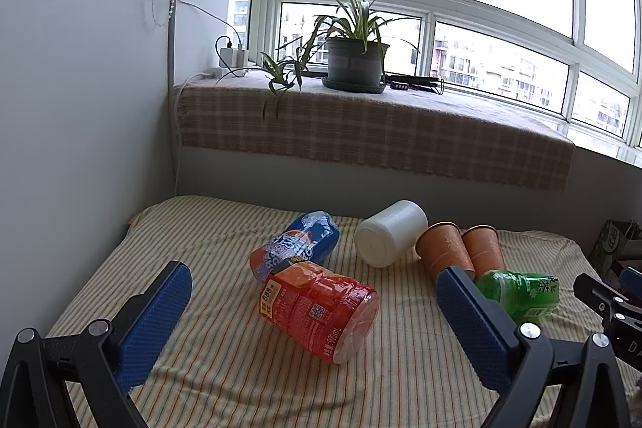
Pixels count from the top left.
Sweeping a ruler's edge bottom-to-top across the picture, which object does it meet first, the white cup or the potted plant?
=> the white cup
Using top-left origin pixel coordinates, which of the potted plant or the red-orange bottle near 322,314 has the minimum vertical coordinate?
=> the potted plant
